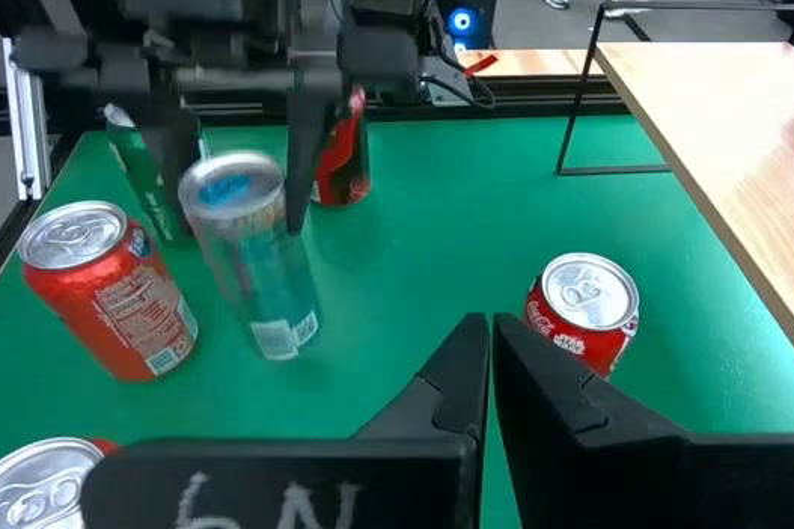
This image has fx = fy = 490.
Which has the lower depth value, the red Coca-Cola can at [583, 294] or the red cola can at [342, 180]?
red Coca-Cola can
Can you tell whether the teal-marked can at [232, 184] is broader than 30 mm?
yep
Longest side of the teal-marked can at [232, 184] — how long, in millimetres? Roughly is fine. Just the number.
129
